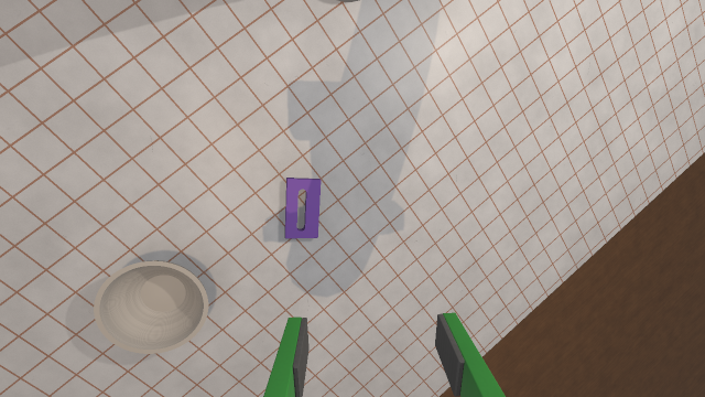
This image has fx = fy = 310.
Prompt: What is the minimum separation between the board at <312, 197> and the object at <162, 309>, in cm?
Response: 9.0

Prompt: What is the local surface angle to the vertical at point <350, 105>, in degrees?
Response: 90

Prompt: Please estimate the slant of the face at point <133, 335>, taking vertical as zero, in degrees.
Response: 32

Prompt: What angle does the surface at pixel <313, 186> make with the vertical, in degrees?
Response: 90

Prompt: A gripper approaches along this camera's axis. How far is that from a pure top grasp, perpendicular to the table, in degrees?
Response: 19

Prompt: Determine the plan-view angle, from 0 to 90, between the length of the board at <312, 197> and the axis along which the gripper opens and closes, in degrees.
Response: 85

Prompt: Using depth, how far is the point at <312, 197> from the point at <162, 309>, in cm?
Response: 19.4

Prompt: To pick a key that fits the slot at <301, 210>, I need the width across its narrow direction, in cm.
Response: 0.9

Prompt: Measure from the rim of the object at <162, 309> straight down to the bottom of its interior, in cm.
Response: 2.9

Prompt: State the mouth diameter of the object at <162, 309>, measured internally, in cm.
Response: 8.6

